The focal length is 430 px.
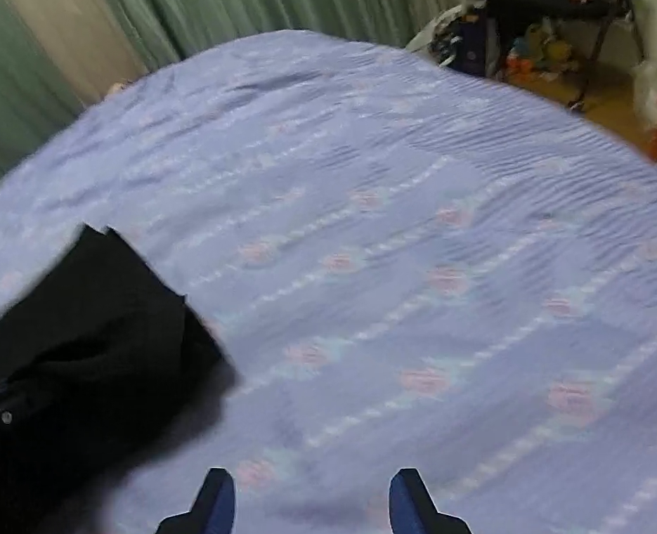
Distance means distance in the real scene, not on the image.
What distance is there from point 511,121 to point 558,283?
0.693 ft

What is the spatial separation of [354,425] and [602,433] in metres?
0.109

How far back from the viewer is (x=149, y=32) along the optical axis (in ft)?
5.427

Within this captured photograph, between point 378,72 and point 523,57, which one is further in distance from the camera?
point 523,57

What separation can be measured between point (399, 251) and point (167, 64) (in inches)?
76.59

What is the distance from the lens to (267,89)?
1.883ft

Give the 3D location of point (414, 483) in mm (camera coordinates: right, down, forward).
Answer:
(23, 55, 101)

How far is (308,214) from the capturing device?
0.307m

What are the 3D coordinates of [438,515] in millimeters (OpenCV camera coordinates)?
(26, 55, 85)

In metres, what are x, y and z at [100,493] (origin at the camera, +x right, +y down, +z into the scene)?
(-0.120, 0.112, 0.180)

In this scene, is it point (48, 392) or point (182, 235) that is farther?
point (182, 235)

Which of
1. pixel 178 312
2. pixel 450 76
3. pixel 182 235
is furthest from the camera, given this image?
pixel 450 76

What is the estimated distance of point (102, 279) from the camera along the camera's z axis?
30.5cm

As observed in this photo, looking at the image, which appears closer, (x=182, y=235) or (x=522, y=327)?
(x=522, y=327)

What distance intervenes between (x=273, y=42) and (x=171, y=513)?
1048mm

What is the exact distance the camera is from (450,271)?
234 mm

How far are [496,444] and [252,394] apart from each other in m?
0.117

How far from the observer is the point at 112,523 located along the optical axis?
166 mm

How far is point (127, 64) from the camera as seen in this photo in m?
1.711

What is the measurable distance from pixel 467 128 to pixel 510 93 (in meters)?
0.121

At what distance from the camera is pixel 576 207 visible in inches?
9.94

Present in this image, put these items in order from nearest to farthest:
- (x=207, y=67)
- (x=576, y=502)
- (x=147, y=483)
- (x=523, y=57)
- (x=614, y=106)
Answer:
(x=576, y=502) < (x=147, y=483) < (x=207, y=67) < (x=614, y=106) < (x=523, y=57)

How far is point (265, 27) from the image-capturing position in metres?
1.836
